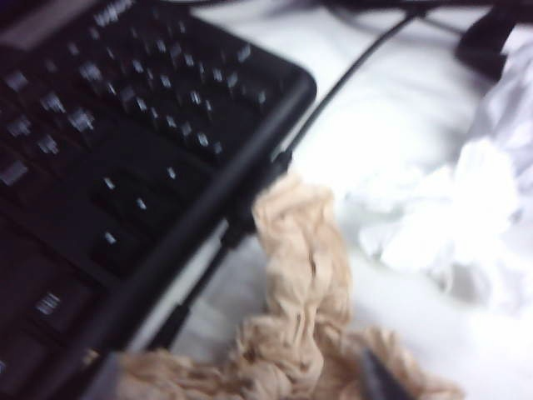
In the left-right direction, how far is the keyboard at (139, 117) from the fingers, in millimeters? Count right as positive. -51
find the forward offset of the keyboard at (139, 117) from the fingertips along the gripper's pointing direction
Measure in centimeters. 10.0
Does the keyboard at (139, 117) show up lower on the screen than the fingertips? no
